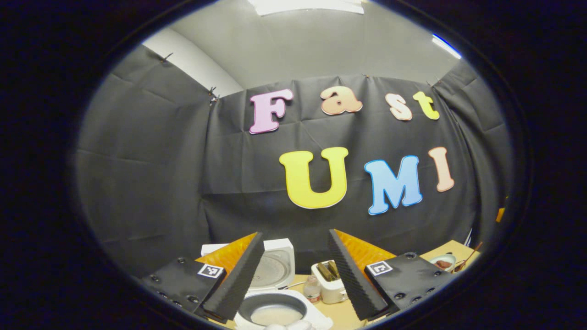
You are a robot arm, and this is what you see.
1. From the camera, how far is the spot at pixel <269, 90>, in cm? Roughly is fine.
Around 94 centimeters
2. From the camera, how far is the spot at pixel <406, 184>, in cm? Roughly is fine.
Around 64 centimeters
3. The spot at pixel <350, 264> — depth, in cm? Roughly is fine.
Around 7 centimeters
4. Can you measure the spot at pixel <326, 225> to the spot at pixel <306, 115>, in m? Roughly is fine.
Around 0.73 meters
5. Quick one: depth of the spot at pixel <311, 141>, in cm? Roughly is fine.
Around 80 centimeters
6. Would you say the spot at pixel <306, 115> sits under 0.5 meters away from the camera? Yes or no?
No
